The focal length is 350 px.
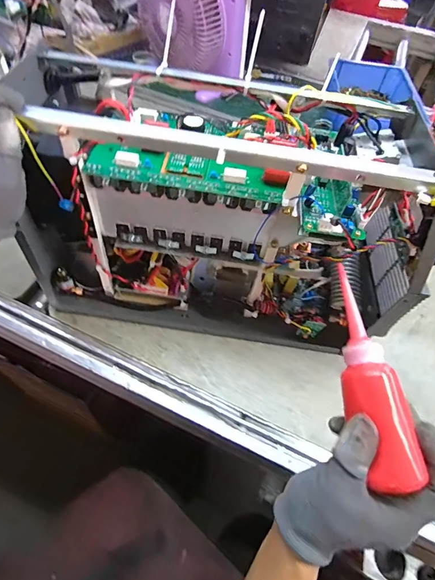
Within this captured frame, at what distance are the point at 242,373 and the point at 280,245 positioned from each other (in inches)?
8.03

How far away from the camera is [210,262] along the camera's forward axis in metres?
0.505

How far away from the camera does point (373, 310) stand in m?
0.482

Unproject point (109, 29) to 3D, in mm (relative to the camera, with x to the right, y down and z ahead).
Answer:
(-303, -728, 911)

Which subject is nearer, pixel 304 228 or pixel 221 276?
pixel 304 228

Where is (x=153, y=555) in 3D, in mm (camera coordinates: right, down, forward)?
(-93, 378, 533)

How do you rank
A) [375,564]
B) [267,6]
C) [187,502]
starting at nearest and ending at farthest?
[375,564] < [187,502] < [267,6]

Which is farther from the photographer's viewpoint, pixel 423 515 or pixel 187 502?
pixel 187 502

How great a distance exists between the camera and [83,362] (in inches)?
19.57

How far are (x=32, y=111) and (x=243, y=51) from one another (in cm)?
69.1

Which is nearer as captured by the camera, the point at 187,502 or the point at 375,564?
the point at 375,564

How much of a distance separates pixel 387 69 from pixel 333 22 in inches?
23.88

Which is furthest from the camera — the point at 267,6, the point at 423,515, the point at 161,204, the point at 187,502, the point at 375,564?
the point at 267,6

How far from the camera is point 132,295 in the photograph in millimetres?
533

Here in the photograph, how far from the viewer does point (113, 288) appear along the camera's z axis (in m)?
0.525

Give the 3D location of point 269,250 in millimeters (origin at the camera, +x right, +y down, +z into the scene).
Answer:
(61, -47, 414)

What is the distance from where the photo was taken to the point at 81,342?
0.507m

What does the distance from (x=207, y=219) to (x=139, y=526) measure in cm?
47.7

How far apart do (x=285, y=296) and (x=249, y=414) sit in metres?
0.179

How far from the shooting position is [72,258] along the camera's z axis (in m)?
0.527

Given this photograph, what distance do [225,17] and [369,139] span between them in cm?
56.2

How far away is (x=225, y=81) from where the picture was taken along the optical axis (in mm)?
368

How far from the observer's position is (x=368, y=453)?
0.839 feet
